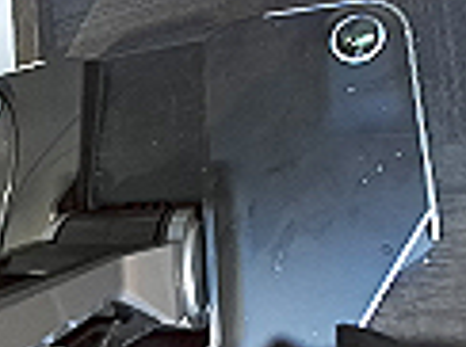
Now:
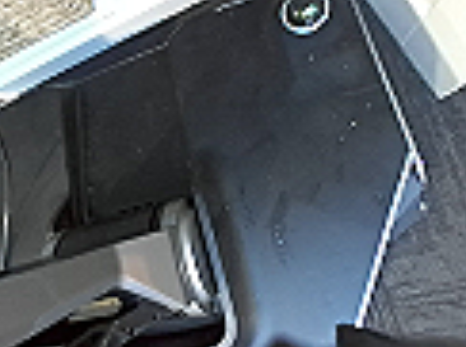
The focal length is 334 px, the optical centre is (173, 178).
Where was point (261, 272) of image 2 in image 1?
[254, 294]
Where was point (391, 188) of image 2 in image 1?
[402, 242]
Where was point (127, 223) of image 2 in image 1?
[133, 221]
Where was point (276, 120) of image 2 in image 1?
[302, 147]
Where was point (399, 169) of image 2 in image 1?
[414, 224]
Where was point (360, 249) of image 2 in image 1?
[357, 294]
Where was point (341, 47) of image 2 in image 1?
[385, 86]
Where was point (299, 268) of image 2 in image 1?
[292, 299]
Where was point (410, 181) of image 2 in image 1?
[422, 238]
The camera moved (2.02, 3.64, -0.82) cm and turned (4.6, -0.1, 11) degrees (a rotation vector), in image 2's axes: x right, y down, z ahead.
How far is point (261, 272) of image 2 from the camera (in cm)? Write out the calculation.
Match in image 1: (254, 294)
Lens distortion: small
Without the rotation = (254, 294) rotated by (-4.6, 0.1, -11) degrees = (281, 306)
Disparity in y = 306 - 272 = 34 px
Pixels from centre = 306 - 178 = 128 px
Depth = (focal length * move down - pixels from centre * move ahead) / disparity = (334 * 3.64 - 128 * (-0.82)) / 34 = (1215.76 - (-104.96)) / 34 = 1320.72 / 34 = 38.8 cm
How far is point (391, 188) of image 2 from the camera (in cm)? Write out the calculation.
Match in image 1: (402, 242)
Lens distortion: small
Without the rotation = (402, 242) rotated by (-4.6, 0.1, -11) degrees = (417, 224)
Disparity in y = 224 - 188 = 36 px
Pixels from centre = 224 - 178 = 46 px
Depth = (focal length * move down - pixels from centre * move ahead) / disparity = (334 * 3.64 - 46 * (-0.82)) / 36 = (1215.76 - (-37.72)) / 36 = 1253.48 / 36 = 34.8 cm
